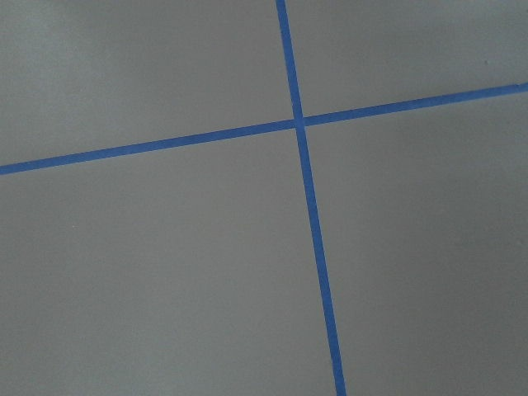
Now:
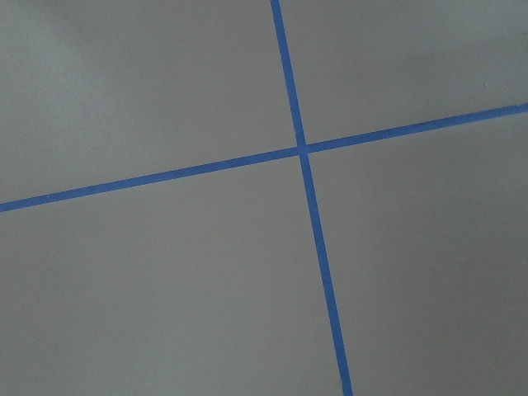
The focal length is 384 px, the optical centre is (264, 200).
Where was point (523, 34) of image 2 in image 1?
[526, 12]
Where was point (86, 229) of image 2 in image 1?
[68, 199]
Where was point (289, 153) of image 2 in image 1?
[285, 126]
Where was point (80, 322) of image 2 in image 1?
[60, 296]
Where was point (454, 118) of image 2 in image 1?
[455, 95]
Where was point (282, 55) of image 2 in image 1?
[280, 23]
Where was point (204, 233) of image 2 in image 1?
[194, 207]
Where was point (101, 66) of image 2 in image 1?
[89, 27]
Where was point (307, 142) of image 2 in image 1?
[304, 115]
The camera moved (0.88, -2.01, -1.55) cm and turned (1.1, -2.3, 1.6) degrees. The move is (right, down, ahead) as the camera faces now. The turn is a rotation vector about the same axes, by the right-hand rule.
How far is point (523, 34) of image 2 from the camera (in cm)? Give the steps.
Same point in image 1: (526, 12)
Lens distortion: small
Without the rotation = (526, 12) rotated by (-1.1, 2.3, -1.6) degrees = (541, 8)
Parallax in y = 8 − 34 = -26 px
Pixels from centre = 8 − 200 = -192 px
Depth = (focal length × move down − pixels from centre × move ahead) / parallax = (384 × (-2.01) − (-192) × (-1.55)) / (-26) = (-771.84 − 297.6) / (-26) = -1069.44 / (-26) = 41.1 cm
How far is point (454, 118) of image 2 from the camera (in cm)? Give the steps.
Same point in image 1: (455, 95)
Lens distortion: small
Without the rotation = (455, 95) rotated by (-1.1, 2.3, -1.6) degrees = (471, 95)
Parallax in y = 95 − 118 = -23 px
Pixels from centre = 95 − 200 = -105 px
Depth = (focal length × move down − pixels from centre × move ahead) / parallax = (384 × (-2.01) − (-105) × (-1.55)) / (-23) = (-771.84 − 162.75) / (-23) = -934.59 / (-23) = 40.6 cm
